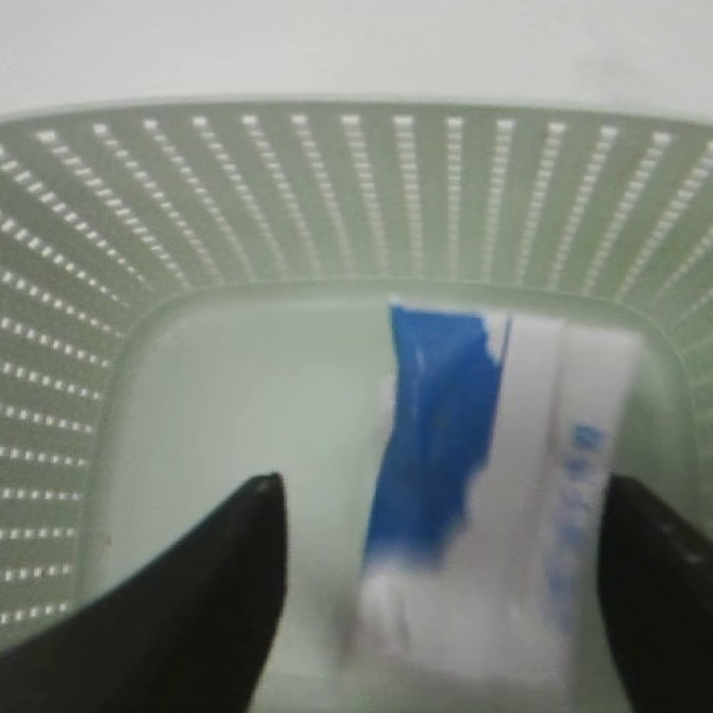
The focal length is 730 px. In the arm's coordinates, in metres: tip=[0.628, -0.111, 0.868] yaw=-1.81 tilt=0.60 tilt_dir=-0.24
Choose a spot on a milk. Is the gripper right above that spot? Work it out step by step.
Milk: at (499, 476)
Where the gripper would land: (436, 527)
Gap right in the picture ≈ 0.019 m
Gap up in the picture ≈ 0.015 m
Picture right, in the arm's axes = (cos(yaw), sin(yaw)) = (cos(-1.81), sin(-1.81)) = (-0.237, -0.972)
Picture up, in the arm's axes = (-sin(yaw), cos(yaw)) = (0.972, -0.237)
Move = gap right × picture right + gap up × picture up = 0.019 × (-0.237, -0.972) + 0.015 × (0.972, -0.237) = (0.010, -0.022) m
New position = tip + move = (0.628, -0.111) + (0.010, -0.022) = (0.638, -0.133) m
Distance to move = √(0.010² + (-0.022)²) = 0.024 m
Lined up (within 0.02 m)? 0.024 ≥ 0.02, so no
